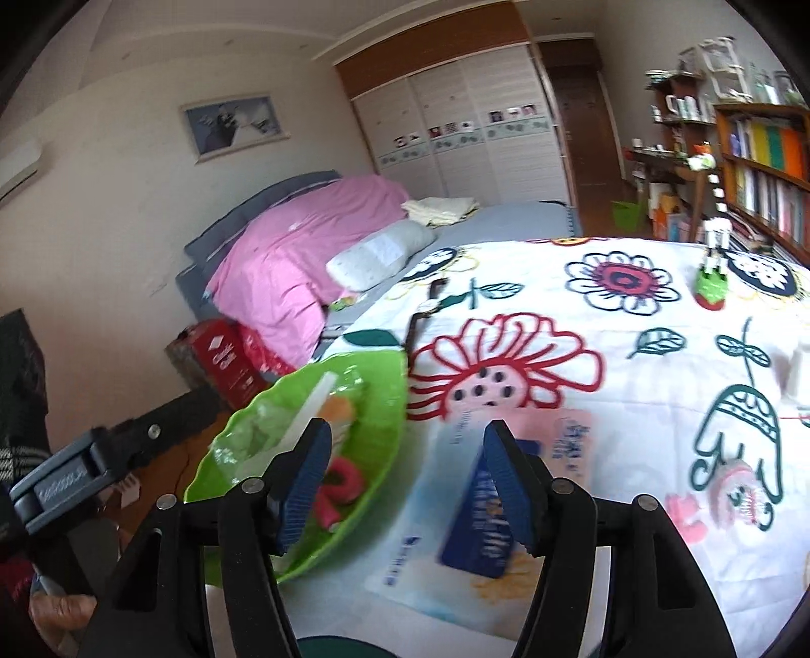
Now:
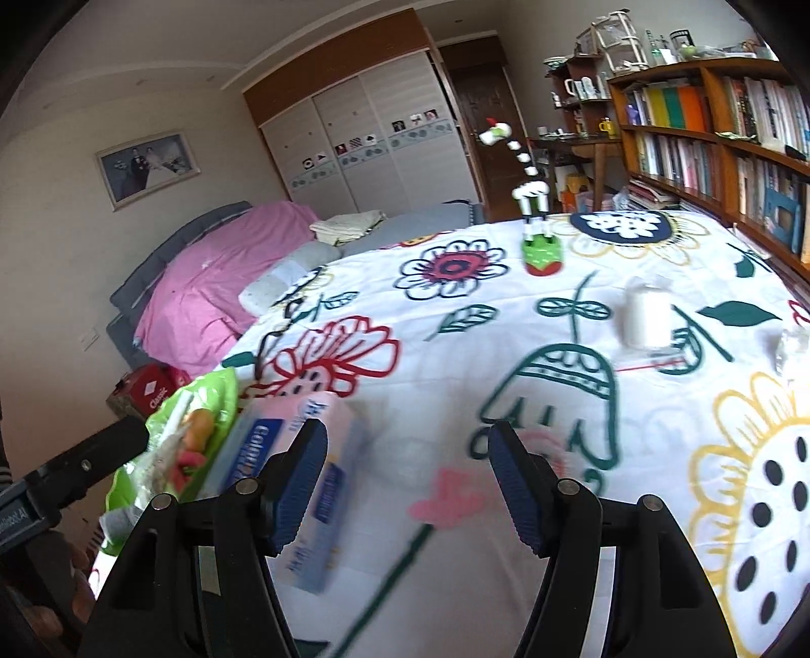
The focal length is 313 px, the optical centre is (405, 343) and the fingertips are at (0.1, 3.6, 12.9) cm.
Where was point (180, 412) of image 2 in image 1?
[321, 402]
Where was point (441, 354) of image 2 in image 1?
[648, 376]
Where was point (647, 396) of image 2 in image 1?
[798, 444]
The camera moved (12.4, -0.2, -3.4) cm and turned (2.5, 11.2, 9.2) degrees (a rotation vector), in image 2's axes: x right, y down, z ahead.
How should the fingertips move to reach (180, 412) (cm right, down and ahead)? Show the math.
Same point in image 1: (321, 402)
Lens distortion: too large to triangulate
Estimated depth ≈ 24.6 cm
Right of the camera ≈ -22.3 cm
Down from the camera ≈ 6.9 cm
Offset = (right, down, depth) - fingertips = (-22.3, 6.9, 24.6) - (0.1, 3.6, 12.9) = (-22.4, 3.3, 11.7) cm
If I closed now, would that point be between the fingertips? no
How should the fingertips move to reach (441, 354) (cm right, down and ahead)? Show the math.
Same point in image 1: (648, 376)
Lens distortion: too large to triangulate
Estimated depth ≈ 25.8 cm
Right of the camera = (x - centre x) · depth / focal length = (441 - 405) · 25.8 / 313 = 3.0 cm
Down from the camera = (y - centre y) · depth / focal length = (354 - 343) · 25.8 / 313 = 0.9 cm
Offset = (right, down, depth) - fingertips = (3.0, 0.9, 25.8) - (0.1, 3.6, 12.9) = (2.9, -2.7, 12.9) cm
If I closed now, would that point be between the fingertips? no
